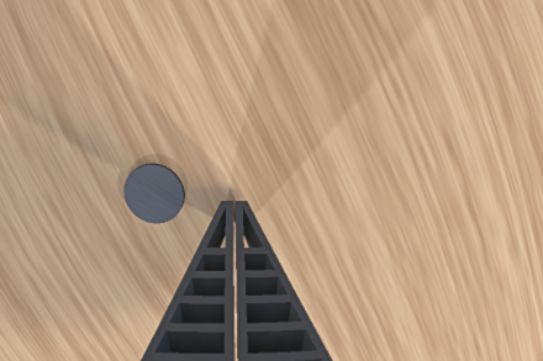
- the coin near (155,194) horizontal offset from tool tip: Left by 3 cm.
